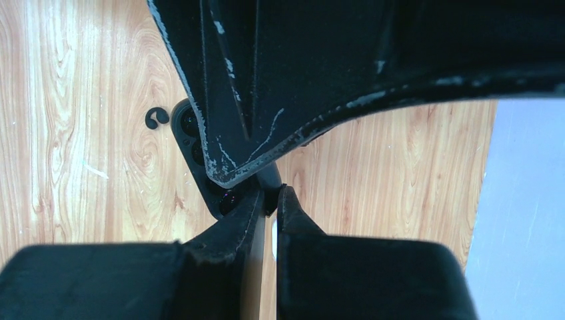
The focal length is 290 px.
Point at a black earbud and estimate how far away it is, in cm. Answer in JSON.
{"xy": [161, 116], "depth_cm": 32.7}
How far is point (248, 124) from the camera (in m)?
0.085
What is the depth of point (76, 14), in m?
0.294
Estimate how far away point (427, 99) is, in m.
0.044
